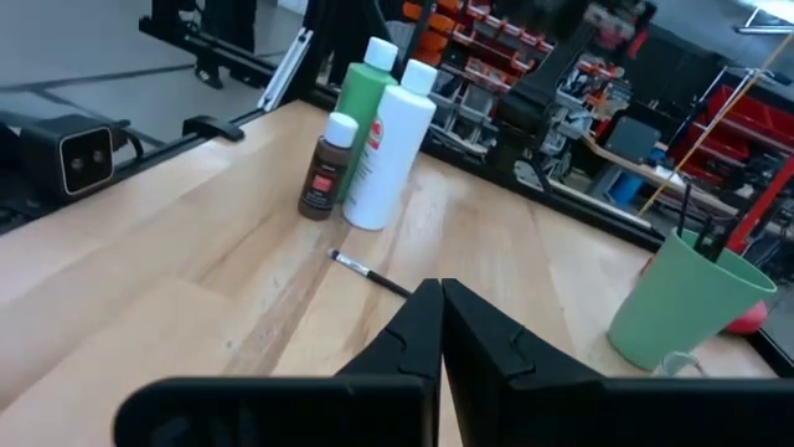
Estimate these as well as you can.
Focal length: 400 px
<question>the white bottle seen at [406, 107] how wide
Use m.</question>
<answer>approx. 0.047m</answer>
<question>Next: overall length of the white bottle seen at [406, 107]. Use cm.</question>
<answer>approx. 16.3cm</answer>
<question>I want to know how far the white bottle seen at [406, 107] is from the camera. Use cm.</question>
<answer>approx. 35.2cm</answer>
